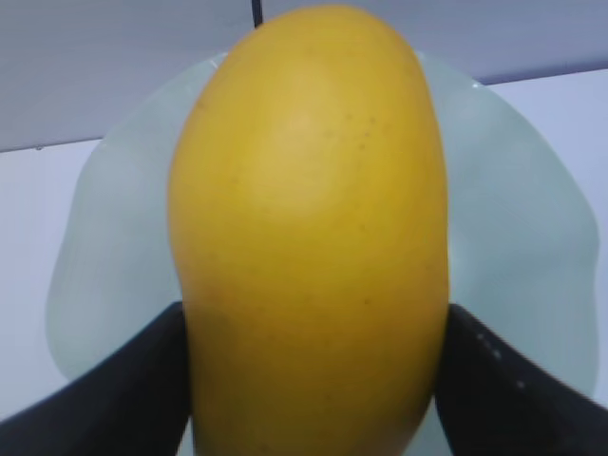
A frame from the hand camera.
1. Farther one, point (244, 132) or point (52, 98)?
point (52, 98)
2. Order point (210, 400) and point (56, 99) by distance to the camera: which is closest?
point (210, 400)
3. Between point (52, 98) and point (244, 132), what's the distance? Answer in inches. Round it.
8
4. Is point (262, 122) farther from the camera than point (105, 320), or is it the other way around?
point (105, 320)
